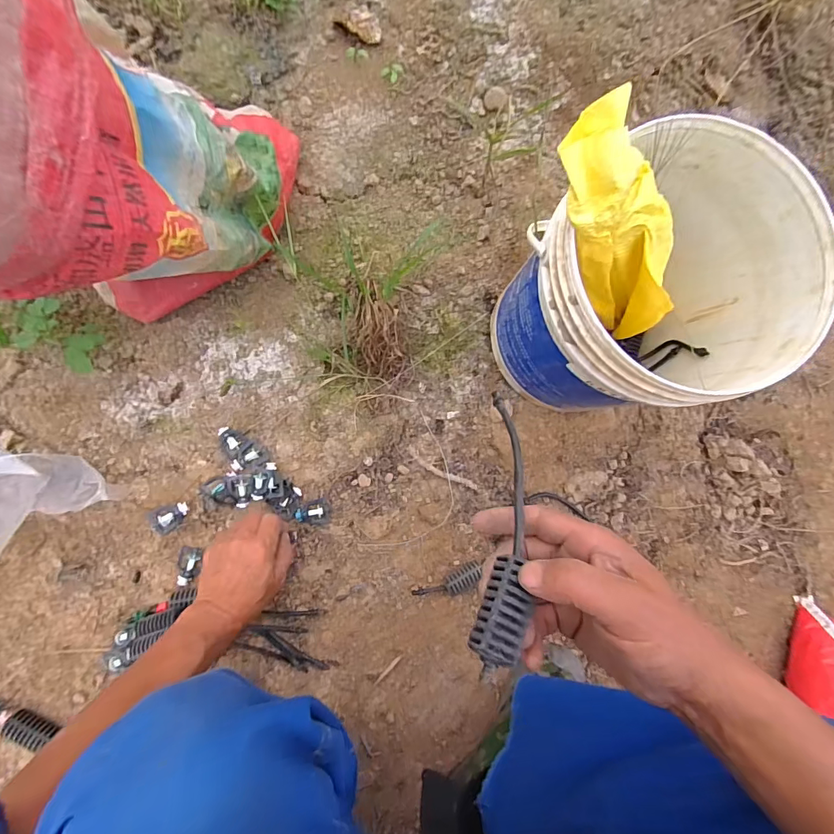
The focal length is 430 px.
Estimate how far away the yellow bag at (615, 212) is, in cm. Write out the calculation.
Edges: (596, 100), (646, 331)
Real size ~ 21.6 cm
Size in the image = sqrt((646 - 596)**2 + (331 - 100)**2) = 236 px
Depth = focal length * real size / size in the image = 430 * 21.6 / 236 = 39.4 cm
